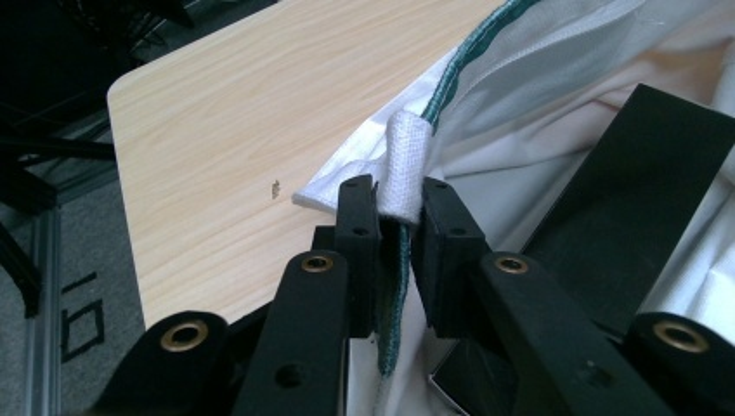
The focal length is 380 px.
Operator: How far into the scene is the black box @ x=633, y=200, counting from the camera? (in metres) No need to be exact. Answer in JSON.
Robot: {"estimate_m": 0.16}
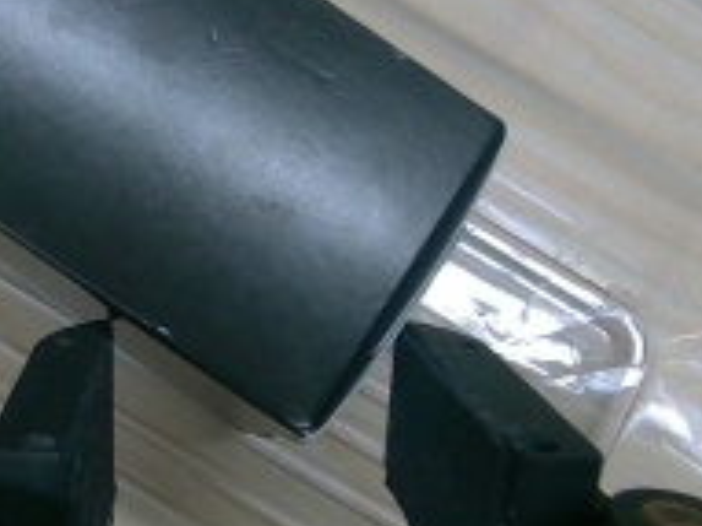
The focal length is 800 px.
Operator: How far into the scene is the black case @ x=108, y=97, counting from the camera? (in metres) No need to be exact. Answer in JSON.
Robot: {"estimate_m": 0.11}
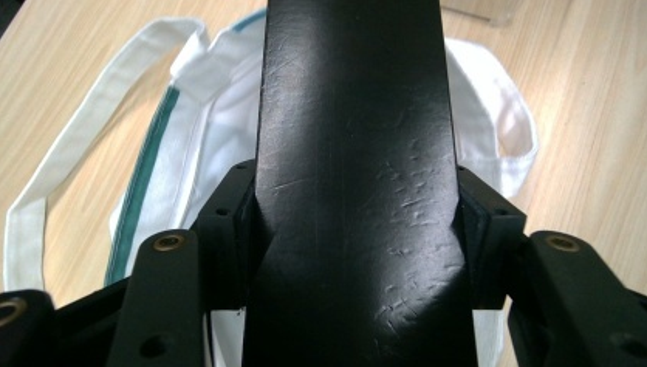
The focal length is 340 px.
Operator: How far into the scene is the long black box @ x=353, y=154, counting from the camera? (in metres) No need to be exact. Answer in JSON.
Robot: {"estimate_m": 0.09}
